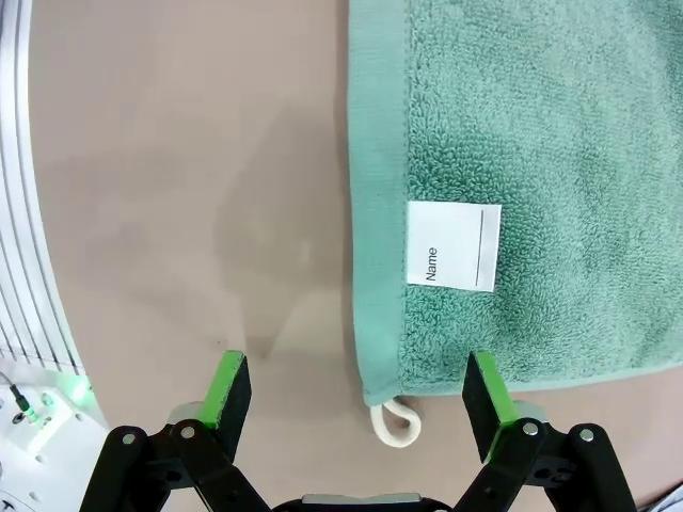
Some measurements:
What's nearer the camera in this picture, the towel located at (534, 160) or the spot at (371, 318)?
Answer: the towel located at (534, 160)
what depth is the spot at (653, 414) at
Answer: roughly 17.3 centimetres
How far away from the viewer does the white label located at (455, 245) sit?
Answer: roughly 13.2 centimetres
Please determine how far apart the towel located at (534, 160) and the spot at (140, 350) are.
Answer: roughly 18.0 centimetres
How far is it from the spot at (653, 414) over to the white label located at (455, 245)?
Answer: roughly 18.9 centimetres
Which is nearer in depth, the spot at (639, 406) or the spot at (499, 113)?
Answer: the spot at (499, 113)
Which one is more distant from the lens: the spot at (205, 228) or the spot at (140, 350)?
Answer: the spot at (140, 350)
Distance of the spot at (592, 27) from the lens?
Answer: roughly 9.9 centimetres
